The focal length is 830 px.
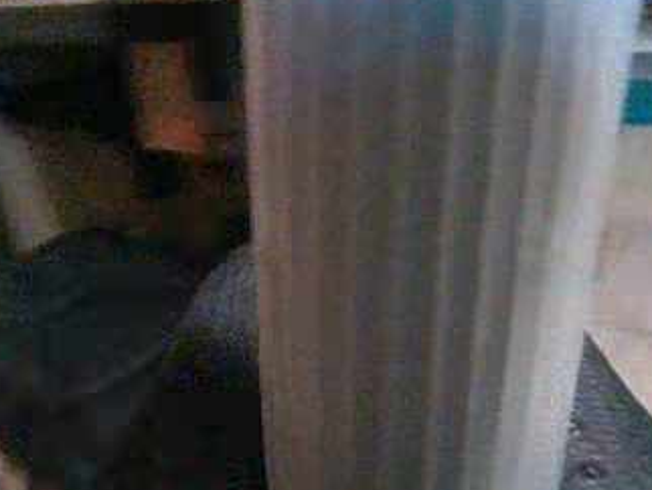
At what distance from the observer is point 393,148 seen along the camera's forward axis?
0.190 feet

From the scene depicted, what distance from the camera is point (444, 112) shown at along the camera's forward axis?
0.056m

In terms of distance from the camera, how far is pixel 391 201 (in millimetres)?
60

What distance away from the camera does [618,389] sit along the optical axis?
7.3cm

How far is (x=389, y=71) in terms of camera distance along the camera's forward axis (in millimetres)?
55

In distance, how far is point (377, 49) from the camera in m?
0.055

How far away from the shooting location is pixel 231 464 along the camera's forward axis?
6.2cm
